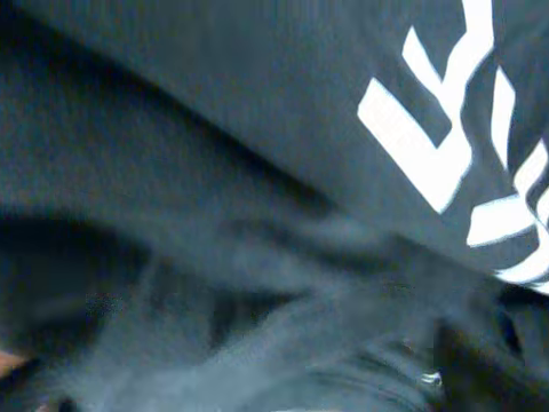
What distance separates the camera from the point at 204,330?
12.0 centimetres

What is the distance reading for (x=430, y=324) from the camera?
0.569ft

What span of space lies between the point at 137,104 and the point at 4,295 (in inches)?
2.30

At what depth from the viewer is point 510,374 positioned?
0.066 meters

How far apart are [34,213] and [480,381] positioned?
10.9 centimetres

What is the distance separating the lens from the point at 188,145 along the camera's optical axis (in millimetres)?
111

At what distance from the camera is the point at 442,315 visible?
0.178m

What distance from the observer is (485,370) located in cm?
7.2

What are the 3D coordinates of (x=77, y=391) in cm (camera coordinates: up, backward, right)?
(-4.2, -8.3, -4.5)

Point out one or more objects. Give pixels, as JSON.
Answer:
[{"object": "lettering", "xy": [456, 128]}]

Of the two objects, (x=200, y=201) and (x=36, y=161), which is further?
(x=200, y=201)

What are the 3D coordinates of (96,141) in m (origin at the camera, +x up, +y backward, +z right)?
(0.017, -0.097, -0.047)

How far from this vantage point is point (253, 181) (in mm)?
123

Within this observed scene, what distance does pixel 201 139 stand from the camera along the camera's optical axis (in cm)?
11.3

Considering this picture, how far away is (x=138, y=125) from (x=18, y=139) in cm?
2.9

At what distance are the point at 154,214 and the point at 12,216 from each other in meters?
0.035

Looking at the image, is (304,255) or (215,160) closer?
(215,160)

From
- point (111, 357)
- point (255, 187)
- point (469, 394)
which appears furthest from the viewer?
point (255, 187)
